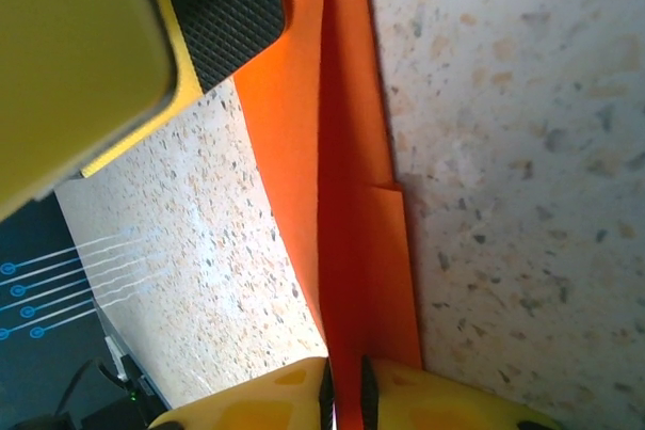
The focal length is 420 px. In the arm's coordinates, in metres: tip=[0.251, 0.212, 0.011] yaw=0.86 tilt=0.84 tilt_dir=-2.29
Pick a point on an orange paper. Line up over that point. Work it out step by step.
Orange paper: pixel (309, 91)
Spot straight below the gripper: (348, 378)
Gap right in the picture ~ -0.013 m
Gap up in the picture ~ 0.060 m
Picture right, in the arm's axes = (cos(yaw), sin(yaw)) = (cos(0.86), sin(0.86)) = (0.652, 0.758)
Picture up, in the arm's axes = (-sin(yaw), cos(yaw)) = (-0.758, 0.652)
Move = gap right * picture right + gap up * picture up = -0.013 * (0.652, 0.758) + 0.060 * (-0.758, 0.652) = (-0.054, 0.029) m
New position = tip + move = (0.251, 0.212) + (-0.054, 0.029) = (0.197, 0.241) m
Distance to move = sqrt((-0.054)**2 + 0.029**2) = 0.061 m
Lined up already (within 0.02 m)? 0.061 >= 0.02, so no
